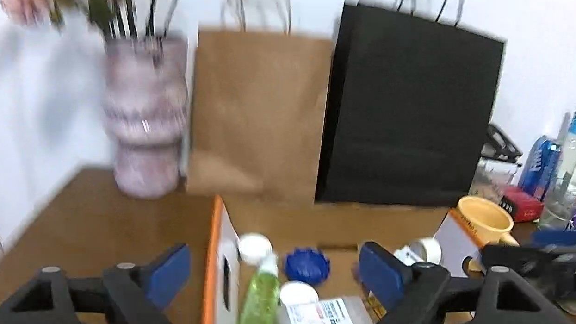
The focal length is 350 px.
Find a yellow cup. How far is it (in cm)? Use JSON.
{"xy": [484, 225], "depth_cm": 41.3}
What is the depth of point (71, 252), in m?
0.373
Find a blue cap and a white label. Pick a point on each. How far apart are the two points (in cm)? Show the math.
Blue cap: pixel (307, 264), depth ≈ 39.4 cm
White label: pixel (325, 317), depth ≈ 29.1 cm
Offset across the image ≈ 2.3 cm
Depth offset = 39.4 - 29.1 = 10.3 cm
Straight-line distance = sqrt(offset across the image^2 + depth offset^2) = sqrt(2.3^2 + 10.3^2) = 10.6 cm
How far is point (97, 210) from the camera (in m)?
0.462
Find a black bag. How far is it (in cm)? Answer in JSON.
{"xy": [408, 114], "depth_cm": 47.5}
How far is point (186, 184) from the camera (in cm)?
55.6
